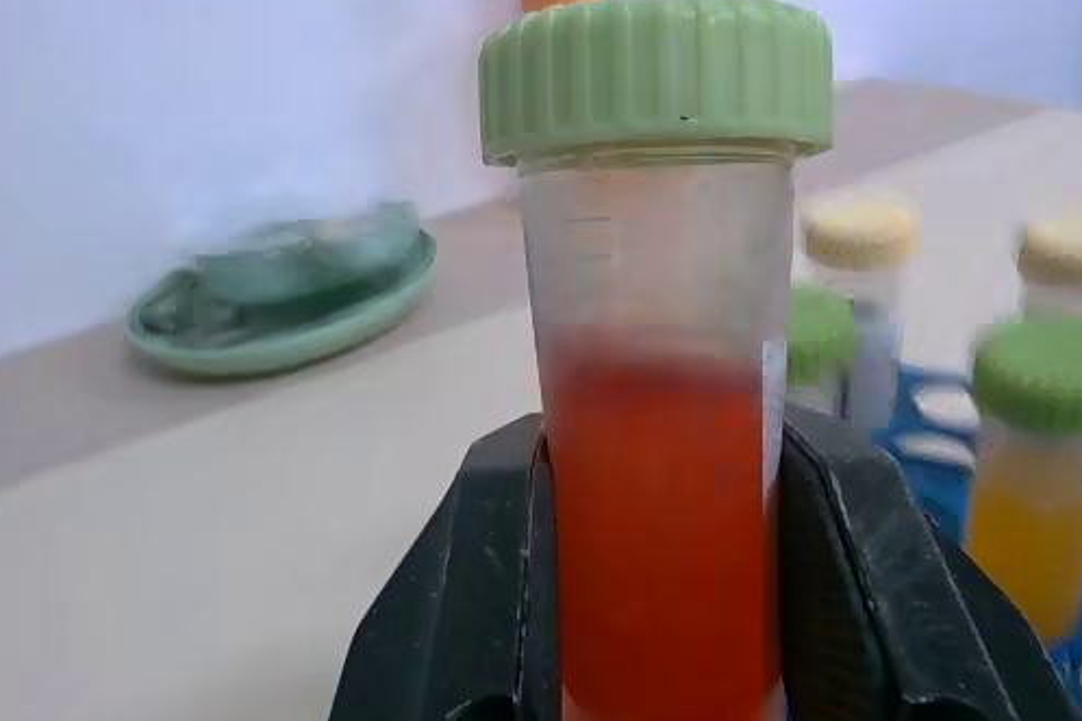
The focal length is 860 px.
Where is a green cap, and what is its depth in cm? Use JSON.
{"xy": [689, 66], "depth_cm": 6.9}
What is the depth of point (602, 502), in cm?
8.0
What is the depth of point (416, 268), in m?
0.550
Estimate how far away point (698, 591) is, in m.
0.080
